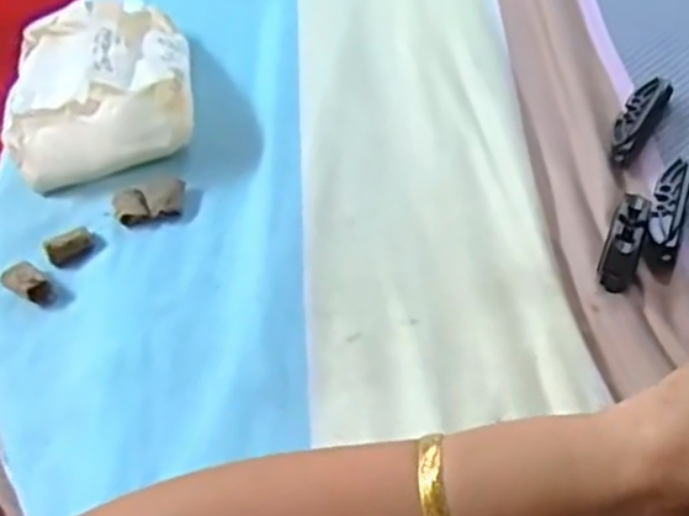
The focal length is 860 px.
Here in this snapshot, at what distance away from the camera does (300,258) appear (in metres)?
0.482

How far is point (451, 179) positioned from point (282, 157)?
4.11 inches

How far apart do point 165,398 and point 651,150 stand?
30.7cm

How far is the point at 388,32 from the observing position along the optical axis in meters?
0.621

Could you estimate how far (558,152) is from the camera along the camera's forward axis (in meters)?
0.507

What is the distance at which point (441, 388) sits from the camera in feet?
1.330

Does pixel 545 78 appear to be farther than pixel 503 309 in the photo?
Yes

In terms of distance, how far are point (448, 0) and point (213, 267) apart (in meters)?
0.279

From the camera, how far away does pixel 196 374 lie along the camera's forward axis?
0.440m

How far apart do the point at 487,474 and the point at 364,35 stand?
0.411 metres

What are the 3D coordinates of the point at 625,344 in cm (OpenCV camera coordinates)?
(13.5, 4.1, 40.1)

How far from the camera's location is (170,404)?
16.83 inches

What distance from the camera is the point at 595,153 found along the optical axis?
1.635 feet

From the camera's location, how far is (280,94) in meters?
0.591

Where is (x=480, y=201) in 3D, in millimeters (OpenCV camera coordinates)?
(77, -32, 490)

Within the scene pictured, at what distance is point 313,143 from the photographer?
547 mm

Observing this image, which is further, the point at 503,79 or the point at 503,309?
the point at 503,79

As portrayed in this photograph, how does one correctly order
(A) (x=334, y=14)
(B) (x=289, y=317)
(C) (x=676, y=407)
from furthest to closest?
(A) (x=334, y=14)
(B) (x=289, y=317)
(C) (x=676, y=407)

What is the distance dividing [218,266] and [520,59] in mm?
244

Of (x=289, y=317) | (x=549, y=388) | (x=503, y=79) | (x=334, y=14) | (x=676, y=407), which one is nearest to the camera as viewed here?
(x=676, y=407)

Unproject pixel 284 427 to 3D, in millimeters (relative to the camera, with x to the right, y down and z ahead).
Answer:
(-27, 79, 410)

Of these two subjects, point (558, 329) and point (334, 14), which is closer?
point (558, 329)

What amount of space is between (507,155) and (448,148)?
3.7cm
